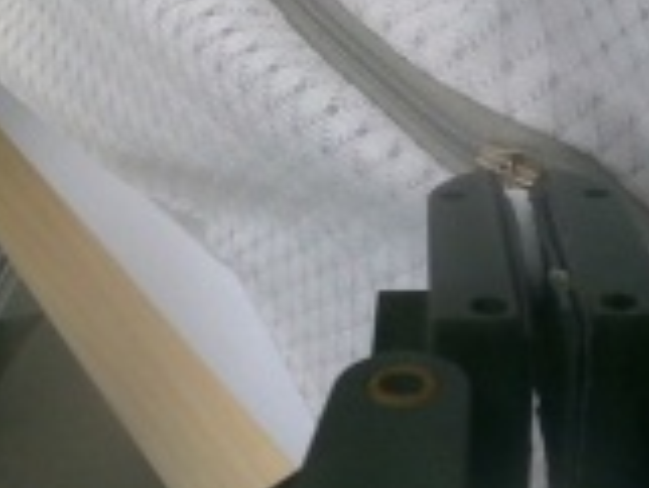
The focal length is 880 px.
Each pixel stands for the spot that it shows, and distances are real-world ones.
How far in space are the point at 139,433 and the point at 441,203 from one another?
18.4 cm

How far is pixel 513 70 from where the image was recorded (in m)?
0.15

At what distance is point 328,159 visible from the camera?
0.558ft

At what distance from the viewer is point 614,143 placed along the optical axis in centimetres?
13.4

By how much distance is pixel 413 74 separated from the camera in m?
0.16

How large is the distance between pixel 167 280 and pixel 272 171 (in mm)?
98

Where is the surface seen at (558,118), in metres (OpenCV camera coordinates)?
(0.039, -0.021, 0.142)

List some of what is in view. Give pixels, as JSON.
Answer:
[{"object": "zipper", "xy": [509, 163]}]

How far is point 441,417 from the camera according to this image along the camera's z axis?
2.62 inches

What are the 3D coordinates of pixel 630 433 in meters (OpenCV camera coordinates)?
(0.028, 0.017, 0.077)

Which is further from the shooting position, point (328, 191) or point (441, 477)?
point (328, 191)

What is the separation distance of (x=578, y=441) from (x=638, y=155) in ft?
0.22

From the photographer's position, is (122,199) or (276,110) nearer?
(276,110)

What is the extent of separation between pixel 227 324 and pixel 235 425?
0.03 meters

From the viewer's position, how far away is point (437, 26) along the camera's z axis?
0.16 metres

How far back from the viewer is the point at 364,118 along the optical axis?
6.50 inches

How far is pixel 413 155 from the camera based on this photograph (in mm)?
159
